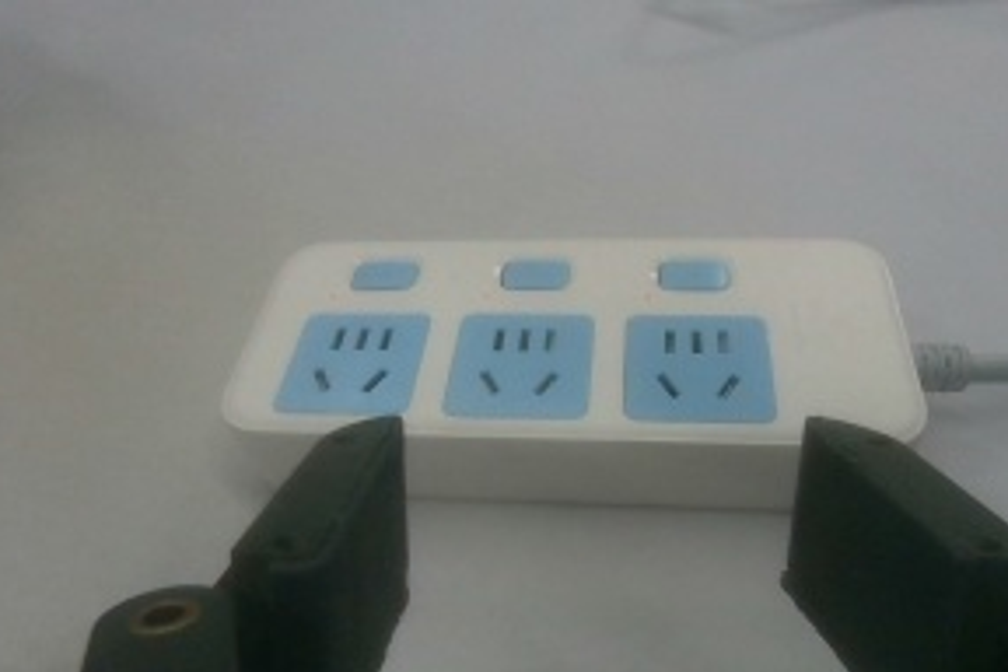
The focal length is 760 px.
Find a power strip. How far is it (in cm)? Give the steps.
Pixel: (600, 369)
Edges: (240, 360), (915, 379)
Size in pixels = √((915 - 240)² + (379 - 360)²) = 675 px
Physical size ≈ 16.5 cm
Depth = focal length · physical size / size in pixels = 760 · 16.5 / 675 = 18.6 cm
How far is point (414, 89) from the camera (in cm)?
33.2
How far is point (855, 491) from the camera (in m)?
0.086
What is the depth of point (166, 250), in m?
0.275
